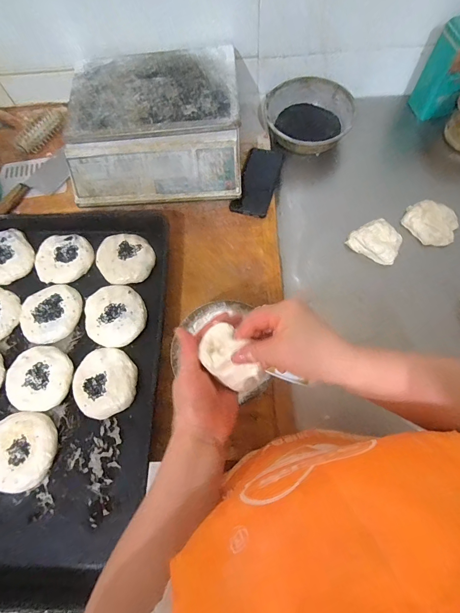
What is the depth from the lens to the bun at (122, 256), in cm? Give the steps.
Opposite edges: (95, 259), (156, 259)
Physical size across the line of sight: about 11.2 cm
Apparent size = 156 - 95 = 61 px
Focal length: about 330 px
Distance from the camera = focal length * physical size / apparent size = 330 * 11.2 / 61 = 60.6 cm
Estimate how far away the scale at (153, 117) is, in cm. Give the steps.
Opposite edges: (65, 125), (240, 124)
Physical size across the line of sight: about 35.4 cm
Apparent size = sqrt((240 - 65)^2 + (125 - 124)^2) = 175 px
Distance from the camera = focal length * physical size / apparent size = 330 * 35.4 / 175 = 66.8 cm
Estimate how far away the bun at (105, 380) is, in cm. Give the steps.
Opposite edges: (103, 348), (103, 420)
Physical size across the line of sight: about 11.3 cm
Apparent size = 420 - 348 = 72 px
Distance from the camera = focal length * physical size / apparent size = 330 * 11.3 / 72 = 51.8 cm
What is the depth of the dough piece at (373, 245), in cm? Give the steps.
Opposite edges: (350, 232), (397, 256)
Physical size across the line of sight: about 10.0 cm
Apparent size = sqrt((397 - 350)^2 + (256 - 232)^2) = 53 px
Distance from the camera = focal length * physical size / apparent size = 330 * 10.0 / 53 = 62.3 cm
